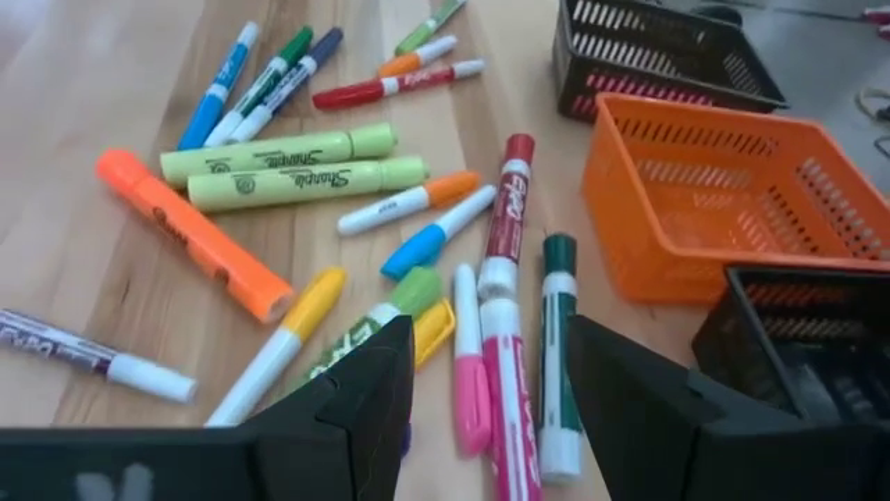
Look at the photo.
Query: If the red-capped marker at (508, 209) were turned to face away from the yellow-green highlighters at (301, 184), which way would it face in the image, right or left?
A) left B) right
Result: B)
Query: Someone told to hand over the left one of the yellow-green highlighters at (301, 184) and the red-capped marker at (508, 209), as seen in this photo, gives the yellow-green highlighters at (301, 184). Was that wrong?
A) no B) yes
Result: A)
